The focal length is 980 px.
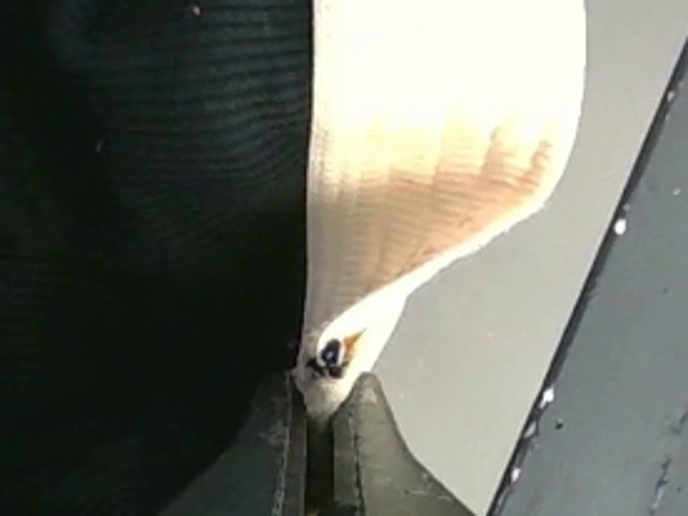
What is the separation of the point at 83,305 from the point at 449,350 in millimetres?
102

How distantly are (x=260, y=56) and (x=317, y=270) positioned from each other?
0.029 metres

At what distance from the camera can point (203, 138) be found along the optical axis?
4.87 inches

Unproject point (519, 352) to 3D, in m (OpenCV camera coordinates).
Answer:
(0.043, 0.023, 0.238)

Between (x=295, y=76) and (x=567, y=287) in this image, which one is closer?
(x=295, y=76)

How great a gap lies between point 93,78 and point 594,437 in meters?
0.184

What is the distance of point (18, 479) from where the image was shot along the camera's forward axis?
0.426 feet

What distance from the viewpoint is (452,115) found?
5.16 inches

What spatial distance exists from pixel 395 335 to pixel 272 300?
6.6 cm

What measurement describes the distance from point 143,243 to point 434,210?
40mm

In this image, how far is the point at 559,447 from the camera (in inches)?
9.85

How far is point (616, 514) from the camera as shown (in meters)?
0.268

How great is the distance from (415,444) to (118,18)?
121mm

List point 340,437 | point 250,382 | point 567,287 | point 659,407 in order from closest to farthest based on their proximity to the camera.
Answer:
point 340,437, point 250,382, point 567,287, point 659,407

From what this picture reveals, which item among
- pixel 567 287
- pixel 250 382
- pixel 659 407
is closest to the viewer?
pixel 250 382

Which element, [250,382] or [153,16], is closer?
[153,16]

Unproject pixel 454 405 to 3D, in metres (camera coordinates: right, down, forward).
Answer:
(0.025, 0.033, 0.221)

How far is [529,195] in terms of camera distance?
13.7cm

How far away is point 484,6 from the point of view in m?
0.131

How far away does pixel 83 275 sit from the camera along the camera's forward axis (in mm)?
136

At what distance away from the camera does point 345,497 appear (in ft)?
0.317

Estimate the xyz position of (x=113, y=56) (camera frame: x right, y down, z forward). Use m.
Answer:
(-0.029, -0.025, 0.122)

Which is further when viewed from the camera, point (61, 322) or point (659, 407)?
point (659, 407)
